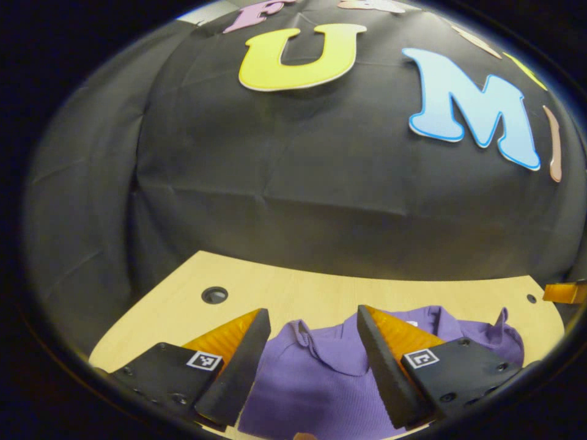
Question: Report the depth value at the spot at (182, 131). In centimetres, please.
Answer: 42.3 cm

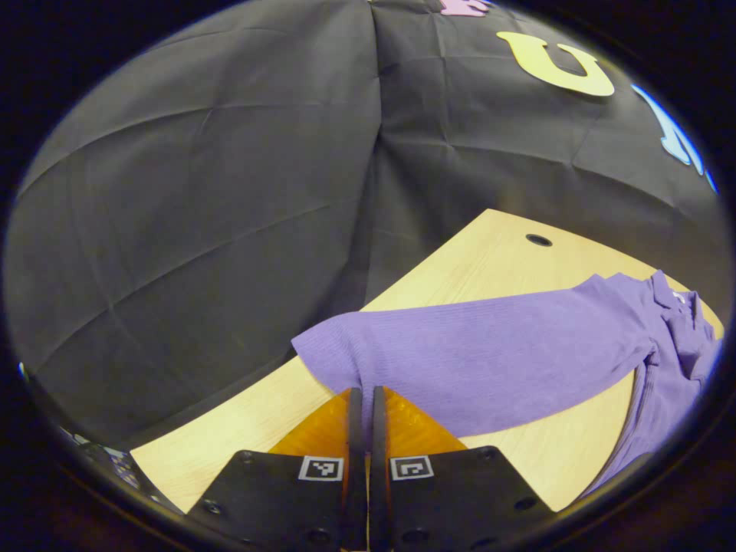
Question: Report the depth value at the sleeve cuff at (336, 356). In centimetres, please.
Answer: 17.3 cm

